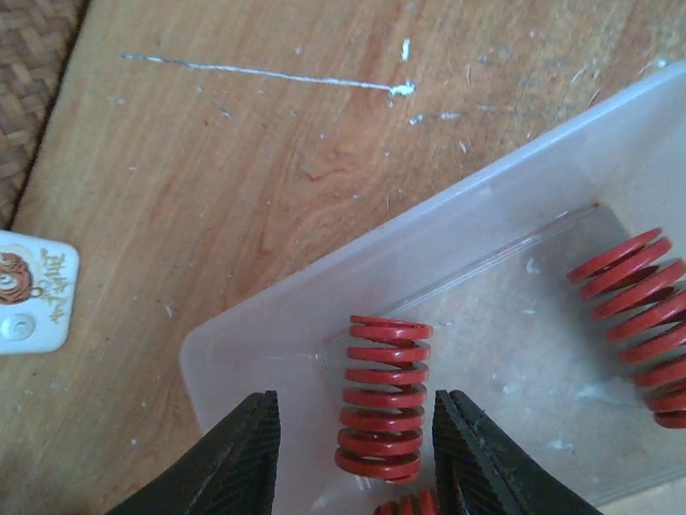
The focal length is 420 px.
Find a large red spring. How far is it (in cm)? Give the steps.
Position in the image: (379, 440)
Edges: (375, 478), (392, 320)
Span in the image = √((392 − 375)² + (478 − 320)²) = 159 px
Real span ≈ 5.0 cm
Distance = focal length × real span ÷ span in the image = 420 × 5.0 ÷ 159 = 13.2 cm
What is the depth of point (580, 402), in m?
0.144
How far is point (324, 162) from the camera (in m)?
0.190
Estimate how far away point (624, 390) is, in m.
0.141
